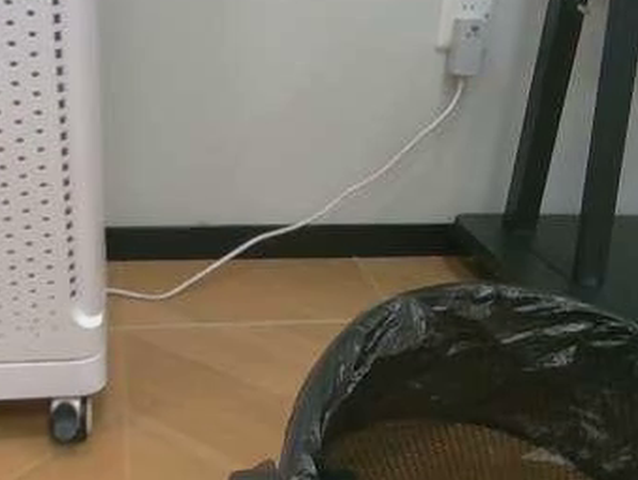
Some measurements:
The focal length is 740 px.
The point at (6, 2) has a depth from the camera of 0.592 m.
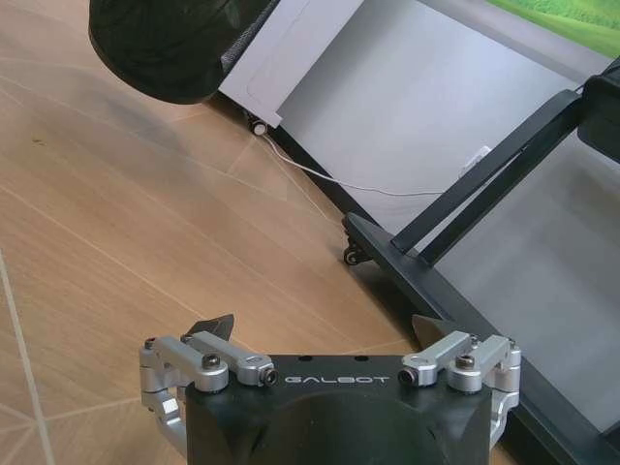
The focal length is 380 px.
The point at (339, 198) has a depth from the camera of 1.294 m.
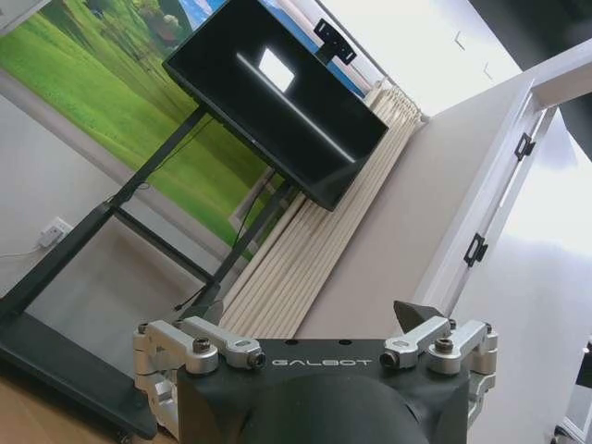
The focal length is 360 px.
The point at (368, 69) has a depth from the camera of 2.150 m.
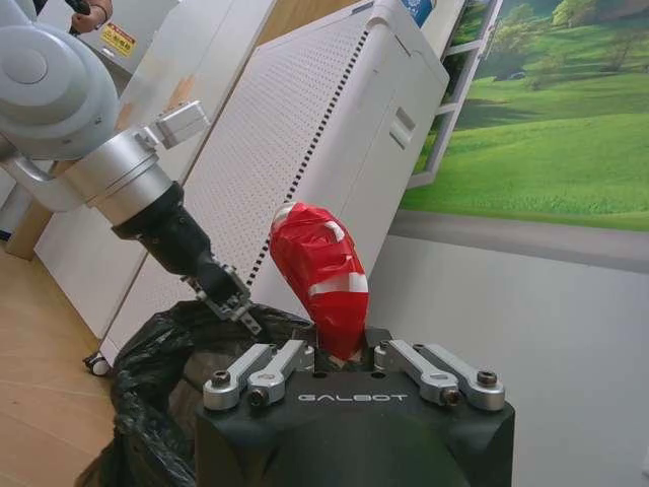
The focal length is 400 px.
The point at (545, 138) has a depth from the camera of 0.995 m.
